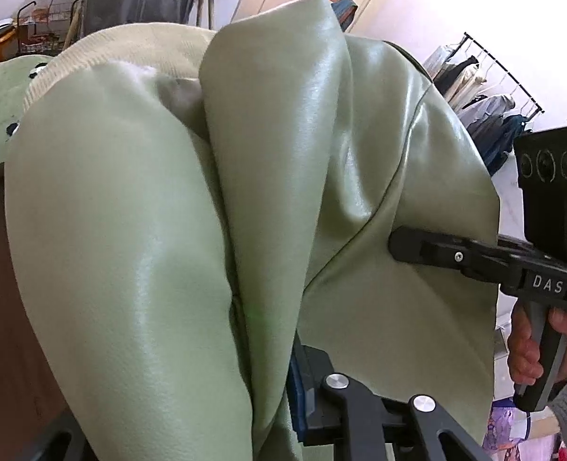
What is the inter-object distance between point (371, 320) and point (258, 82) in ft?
0.41

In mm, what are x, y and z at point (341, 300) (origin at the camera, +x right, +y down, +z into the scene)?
(30, 35, 144)

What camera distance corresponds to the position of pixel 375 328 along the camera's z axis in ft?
0.47

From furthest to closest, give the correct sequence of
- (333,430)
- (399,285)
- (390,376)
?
(399,285), (390,376), (333,430)

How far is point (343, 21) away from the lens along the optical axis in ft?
5.09

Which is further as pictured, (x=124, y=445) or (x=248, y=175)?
(x=248, y=175)

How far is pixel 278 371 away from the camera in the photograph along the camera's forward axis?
0.263 feet

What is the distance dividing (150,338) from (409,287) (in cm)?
15.6

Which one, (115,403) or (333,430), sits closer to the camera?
(115,403)

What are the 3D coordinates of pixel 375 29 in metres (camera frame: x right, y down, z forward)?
(0.770, -1.594, 1.813)

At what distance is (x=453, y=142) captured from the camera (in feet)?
0.59

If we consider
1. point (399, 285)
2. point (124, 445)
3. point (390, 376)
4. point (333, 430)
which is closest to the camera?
point (124, 445)

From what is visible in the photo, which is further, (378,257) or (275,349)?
(378,257)

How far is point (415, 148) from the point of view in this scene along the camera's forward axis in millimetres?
178

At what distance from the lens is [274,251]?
8.1cm

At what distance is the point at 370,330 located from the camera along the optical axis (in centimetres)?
14.1

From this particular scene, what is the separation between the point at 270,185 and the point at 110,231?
4.5 cm

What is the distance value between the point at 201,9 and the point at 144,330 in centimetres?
196.4

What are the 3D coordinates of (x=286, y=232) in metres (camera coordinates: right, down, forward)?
(0.001, 0.000, 0.083)

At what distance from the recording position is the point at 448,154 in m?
0.18

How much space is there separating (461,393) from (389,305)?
3.36 inches

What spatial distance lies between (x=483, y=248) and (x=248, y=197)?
0.551 feet

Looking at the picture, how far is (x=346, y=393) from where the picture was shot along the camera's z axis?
7.8cm
